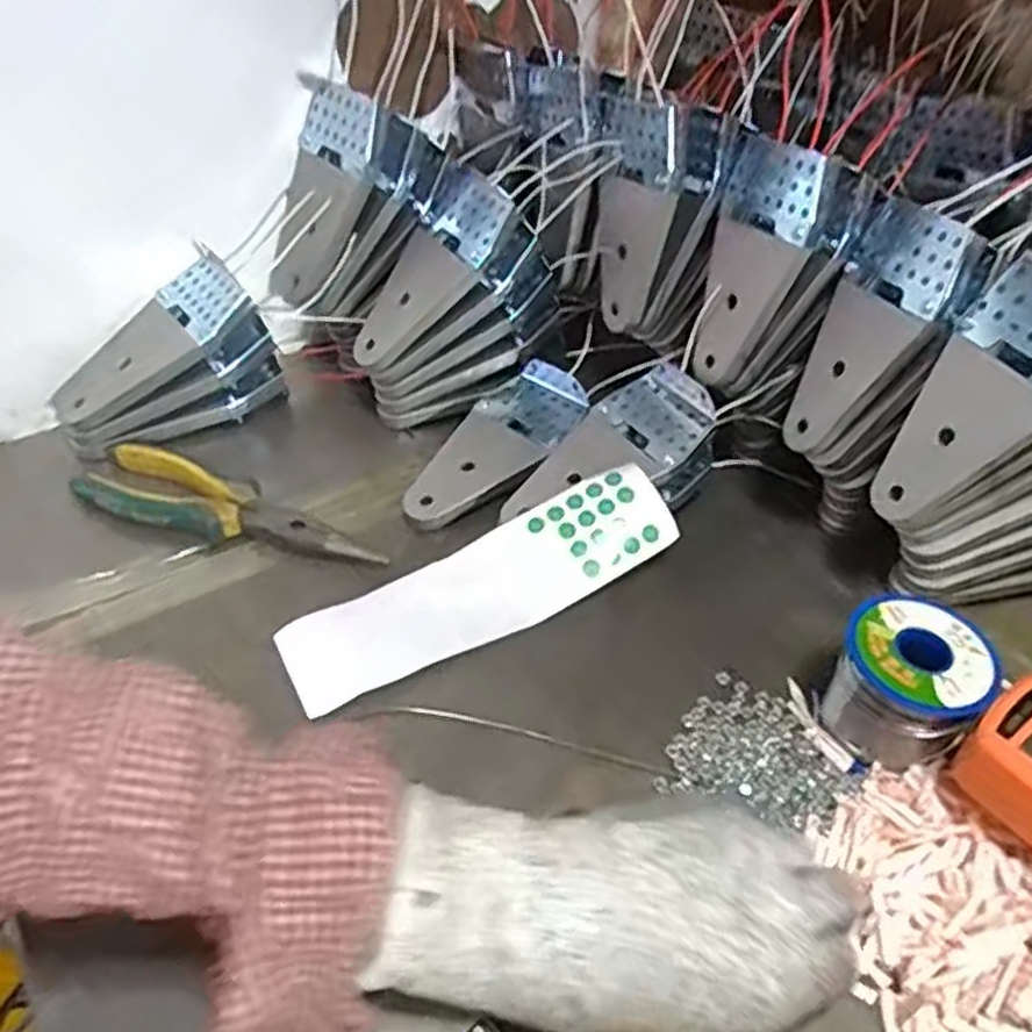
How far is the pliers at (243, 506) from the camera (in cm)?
49.3
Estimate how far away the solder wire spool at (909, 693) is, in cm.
39.6
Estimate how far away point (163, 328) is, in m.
0.520
